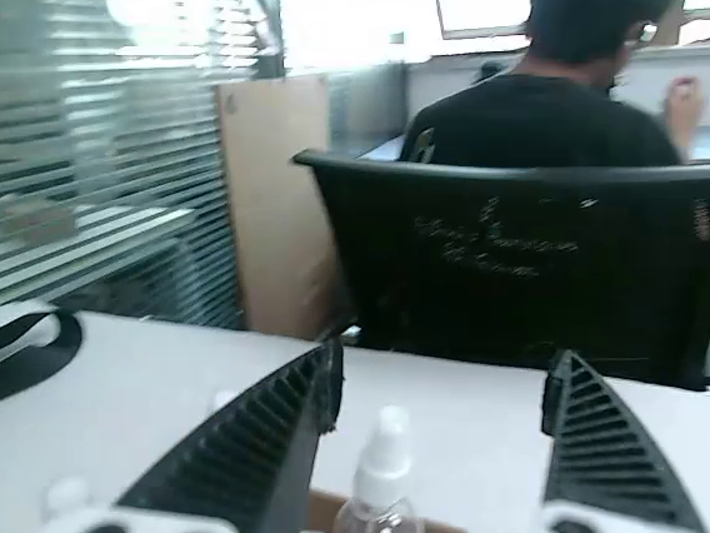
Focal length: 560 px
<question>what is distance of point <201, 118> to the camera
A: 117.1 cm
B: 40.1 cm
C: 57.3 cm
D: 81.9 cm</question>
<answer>A: 117.1 cm</answer>
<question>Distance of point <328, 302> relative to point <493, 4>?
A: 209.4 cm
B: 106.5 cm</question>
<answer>B: 106.5 cm</answer>
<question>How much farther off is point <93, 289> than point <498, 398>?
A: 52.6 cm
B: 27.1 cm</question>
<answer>A: 52.6 cm</answer>
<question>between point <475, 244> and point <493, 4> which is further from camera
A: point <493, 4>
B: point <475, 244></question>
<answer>A: point <493, 4></answer>
